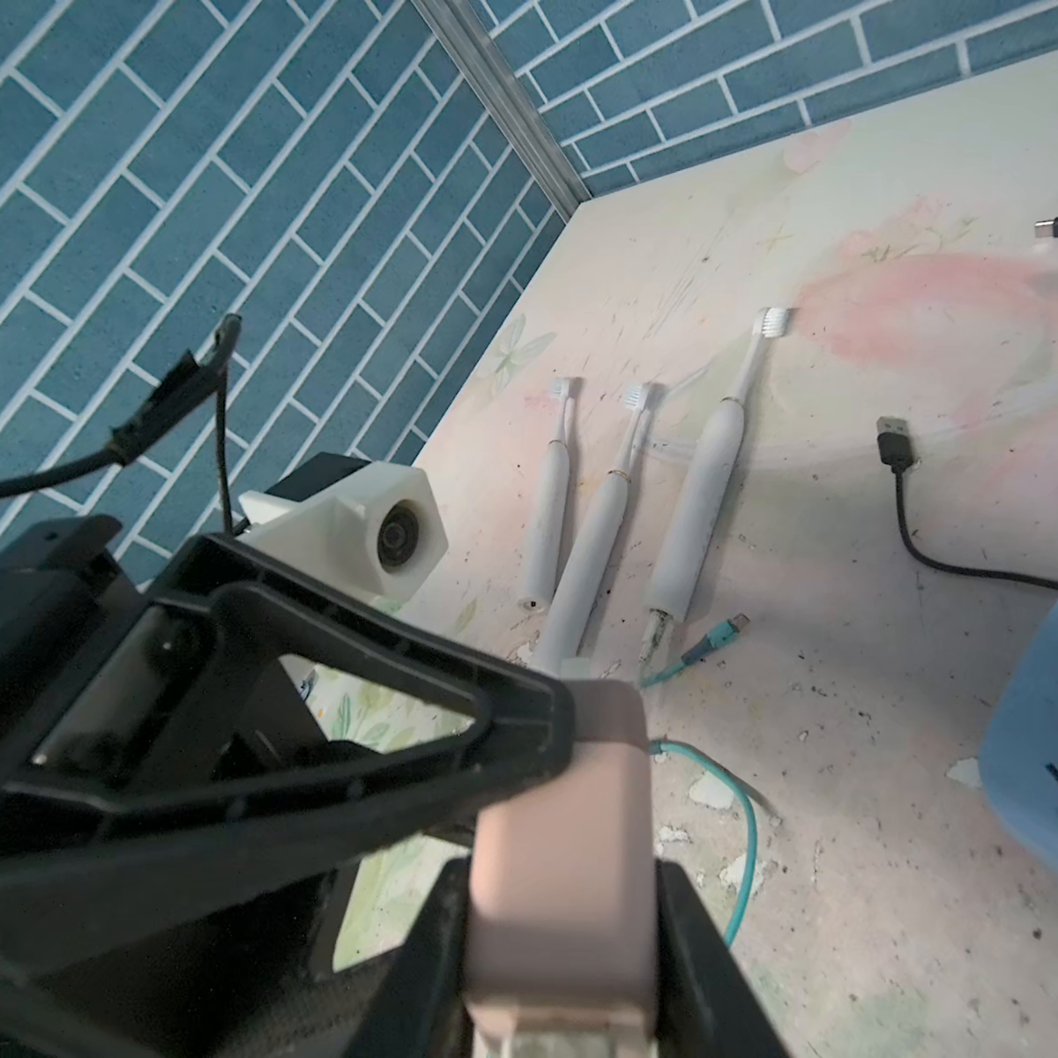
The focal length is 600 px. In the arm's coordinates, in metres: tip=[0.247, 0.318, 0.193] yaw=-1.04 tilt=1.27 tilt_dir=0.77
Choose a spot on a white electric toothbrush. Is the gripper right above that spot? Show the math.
White electric toothbrush: at (543, 534)
Where the gripper would land: (552, 887)
Gap right in the image ~ -0.136 m
Gap up in the image ~ 0.268 m
Image right, in the arm's axes = (cos(yaw), sin(yaw)) = (cos(-1.04), sin(-1.04)) = (0.506, -0.862)
Image up, in the arm's axes = (-sin(yaw), cos(yaw)) = (0.862, 0.506)
Move = gap right * image right + gap up * image up = -0.136 * (0.506, -0.862) + 0.268 * (0.862, 0.506) = (0.162, 0.253) m
Goal = tip + move = (0.247, 0.318) + (0.162, 0.253) = (0.409, 0.571) m
Distance to move = sqrt(0.162**2 + 0.253**2) = 0.300 m
Lined up (within 0.02 m)? 0.300 >= 0.02, so no
